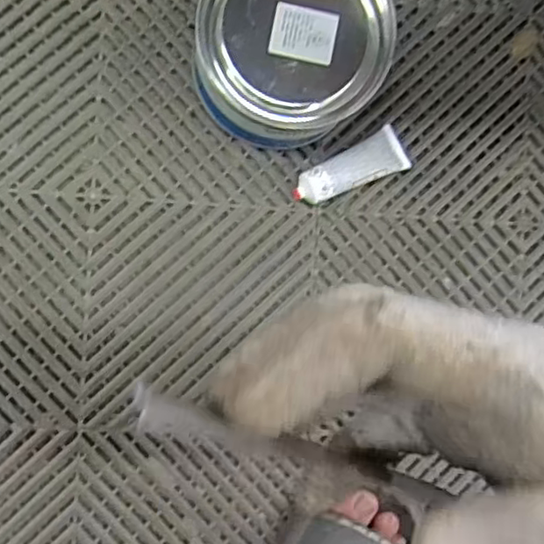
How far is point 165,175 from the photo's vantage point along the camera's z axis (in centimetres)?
57.5

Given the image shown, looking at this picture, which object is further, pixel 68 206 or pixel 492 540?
pixel 68 206

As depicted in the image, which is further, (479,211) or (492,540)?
(479,211)

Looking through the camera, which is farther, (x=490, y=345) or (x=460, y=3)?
(x=460, y=3)

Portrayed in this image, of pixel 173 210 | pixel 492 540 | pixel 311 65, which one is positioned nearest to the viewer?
pixel 492 540

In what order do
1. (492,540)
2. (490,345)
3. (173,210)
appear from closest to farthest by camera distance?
(492,540) → (490,345) → (173,210)

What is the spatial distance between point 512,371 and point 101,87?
18.60 inches

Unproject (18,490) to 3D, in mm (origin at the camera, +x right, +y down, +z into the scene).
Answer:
(-212, 183, 544)

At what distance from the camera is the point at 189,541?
22.46 inches

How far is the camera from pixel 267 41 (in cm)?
50.5

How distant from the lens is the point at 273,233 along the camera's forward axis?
0.593m

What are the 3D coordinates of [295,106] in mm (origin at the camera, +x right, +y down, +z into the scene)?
(18, -127, 513)

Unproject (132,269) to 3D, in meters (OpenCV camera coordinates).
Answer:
(-0.120, -0.002, 0.568)

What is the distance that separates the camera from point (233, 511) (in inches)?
22.79

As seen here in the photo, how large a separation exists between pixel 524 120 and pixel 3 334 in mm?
499

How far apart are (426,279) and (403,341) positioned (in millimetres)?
439

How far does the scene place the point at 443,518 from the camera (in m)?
0.171

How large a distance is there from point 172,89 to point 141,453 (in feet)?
1.036

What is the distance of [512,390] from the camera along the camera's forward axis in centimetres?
18.1

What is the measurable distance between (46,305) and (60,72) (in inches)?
7.80

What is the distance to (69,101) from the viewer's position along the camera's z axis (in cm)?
55.7

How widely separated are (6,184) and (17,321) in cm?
11.5

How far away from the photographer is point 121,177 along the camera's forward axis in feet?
1.859
